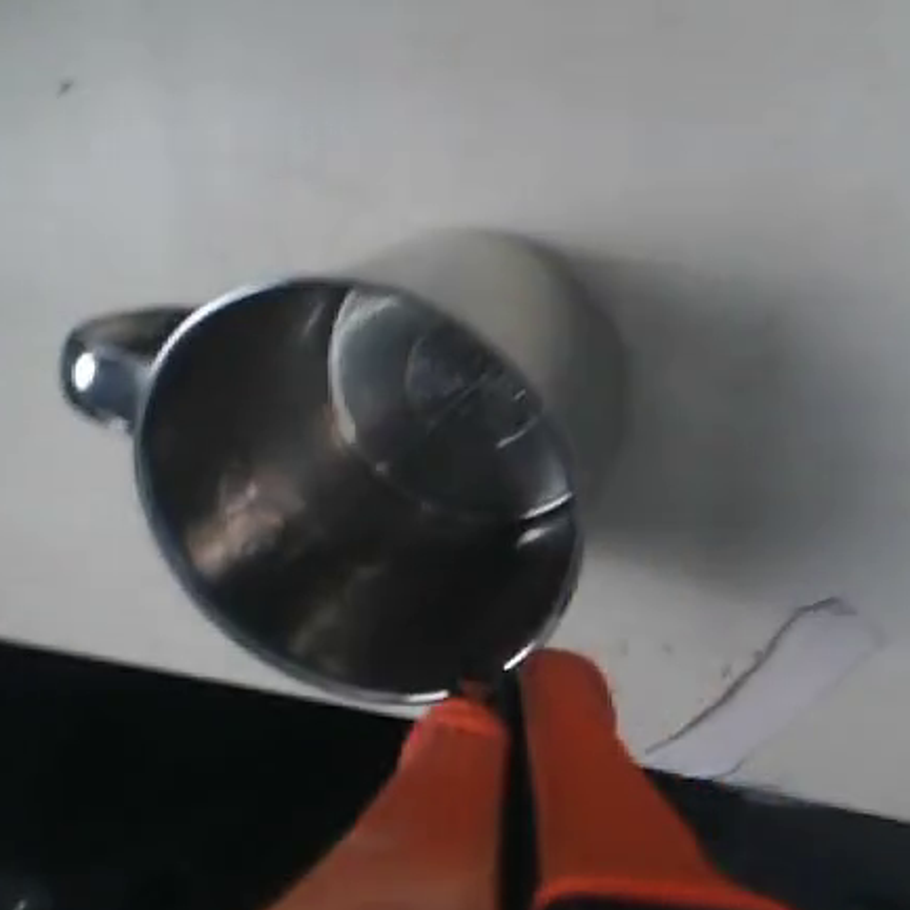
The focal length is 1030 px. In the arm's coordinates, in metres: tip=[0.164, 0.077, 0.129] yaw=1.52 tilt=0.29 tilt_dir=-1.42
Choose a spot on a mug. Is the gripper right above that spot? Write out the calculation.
Mug: at (362, 494)
Where the gripper would land: (677, 382)
Offset right in the picture: about -0.070 m
Offset up in the picture: about -0.032 m
Picture right, in the arm's axes = (cos(yaw), sin(yaw)) = (cos(1.52), sin(1.52)) = (0.051, 0.999)
Picture up, in the arm's axes = (-sin(yaw), cos(yaw)) = (-0.999, 0.051)
Move = offset right * picture right + offset up * picture up = -0.070 * (0.051, 0.999) + (-0.032) * (-0.999, 0.051) = (0.028, -0.072) m
Target = tip + move = (0.164, 0.077) + (0.028, -0.072) = (0.192, 0.005) m
Distance to move = sqrt(0.028^2 + (-0.072)^2) = 0.077 m
Lined up (within 0.02 m)? 0.077 >= 0.02, so no
